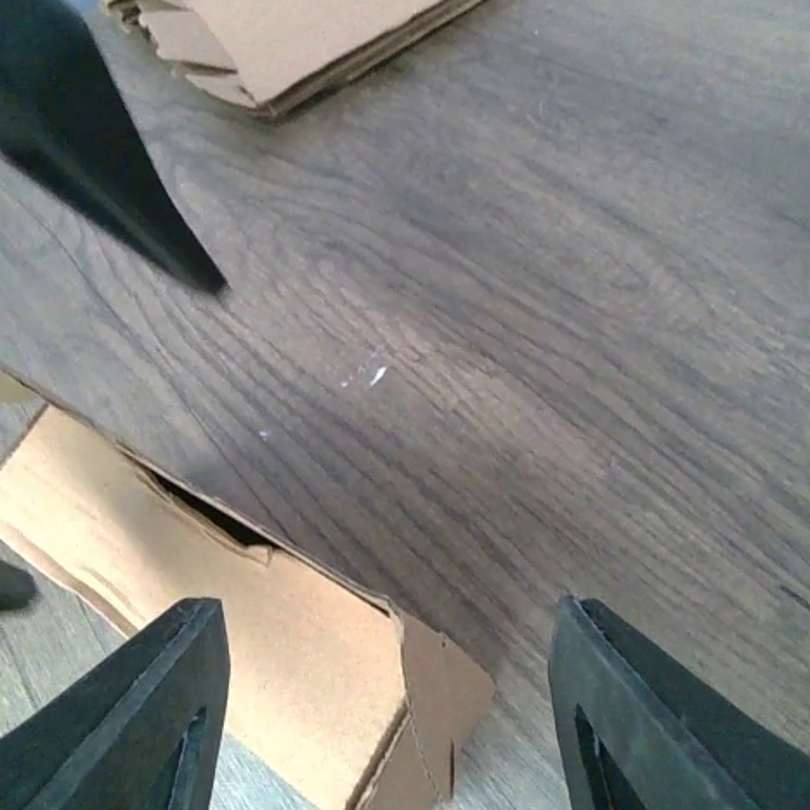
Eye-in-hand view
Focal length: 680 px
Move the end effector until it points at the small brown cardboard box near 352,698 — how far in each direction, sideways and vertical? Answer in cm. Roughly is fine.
Left: 1 cm, then down: 8 cm
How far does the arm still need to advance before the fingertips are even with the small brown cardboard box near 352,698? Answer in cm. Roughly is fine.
6 cm
